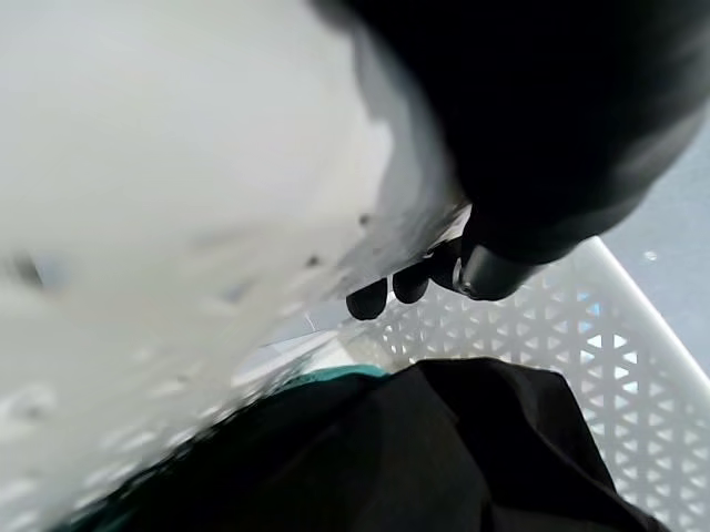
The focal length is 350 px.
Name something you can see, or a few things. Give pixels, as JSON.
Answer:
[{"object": "laundry", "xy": [366, 454]}]

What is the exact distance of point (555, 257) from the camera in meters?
0.077

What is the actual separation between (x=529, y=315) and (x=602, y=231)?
13.1cm

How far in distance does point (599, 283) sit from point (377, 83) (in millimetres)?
162

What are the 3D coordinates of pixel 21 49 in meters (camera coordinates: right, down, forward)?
(-0.031, -0.022, 0.030)

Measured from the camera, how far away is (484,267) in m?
0.088

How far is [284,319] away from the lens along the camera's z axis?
7.1 cm

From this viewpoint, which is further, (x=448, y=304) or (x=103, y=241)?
(x=448, y=304)

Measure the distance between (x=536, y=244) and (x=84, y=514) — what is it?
0.124 m

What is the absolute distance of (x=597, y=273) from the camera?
0.161 metres

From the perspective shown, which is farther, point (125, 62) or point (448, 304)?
point (448, 304)

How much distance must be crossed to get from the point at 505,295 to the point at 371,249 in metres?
0.048

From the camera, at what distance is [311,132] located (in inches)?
1.71

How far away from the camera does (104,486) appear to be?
80 mm

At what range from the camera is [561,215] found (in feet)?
0.200

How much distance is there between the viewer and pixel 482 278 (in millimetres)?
92

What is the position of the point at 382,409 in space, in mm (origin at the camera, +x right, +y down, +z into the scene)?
(7, 40, 112)
